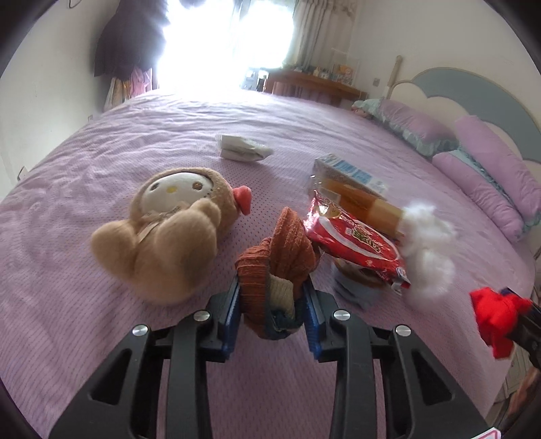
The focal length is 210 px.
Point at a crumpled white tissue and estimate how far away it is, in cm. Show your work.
Location: (241, 148)
Endpoints: (241, 162), (246, 138)
Apparent size = √((246 − 241)² + (162 − 138)²) = 25 px
Real size ≈ 3.5 cm
Depth = focal length × real size / apparent size = 210 × 3.5 / 25 = 29.4 cm
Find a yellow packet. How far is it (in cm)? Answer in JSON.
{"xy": [368, 202], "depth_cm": 20.7}
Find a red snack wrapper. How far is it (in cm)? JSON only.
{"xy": [355, 246], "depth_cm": 13.3}
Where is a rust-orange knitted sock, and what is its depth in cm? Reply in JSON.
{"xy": [277, 249], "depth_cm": 11.3}
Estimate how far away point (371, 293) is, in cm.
14.2
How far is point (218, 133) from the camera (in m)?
0.385
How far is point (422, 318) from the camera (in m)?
0.151
